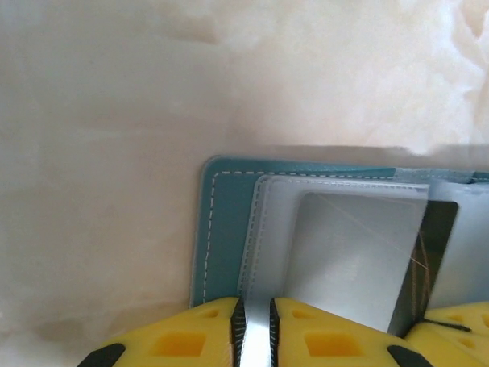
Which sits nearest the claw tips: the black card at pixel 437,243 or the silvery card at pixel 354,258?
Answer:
the silvery card
